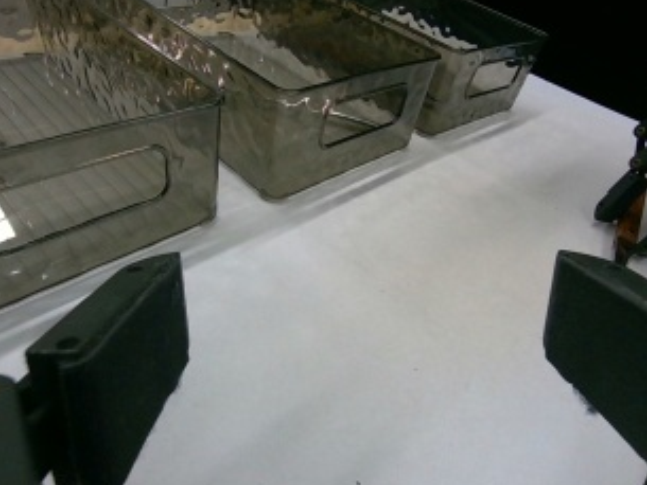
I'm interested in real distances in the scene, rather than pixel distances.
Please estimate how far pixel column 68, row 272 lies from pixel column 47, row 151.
6.5 cm
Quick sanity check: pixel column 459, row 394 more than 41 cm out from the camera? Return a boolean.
false
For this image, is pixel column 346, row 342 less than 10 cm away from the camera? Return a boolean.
false
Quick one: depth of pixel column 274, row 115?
25.5 cm
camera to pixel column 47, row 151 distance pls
17.8 cm
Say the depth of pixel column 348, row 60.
40.6 cm
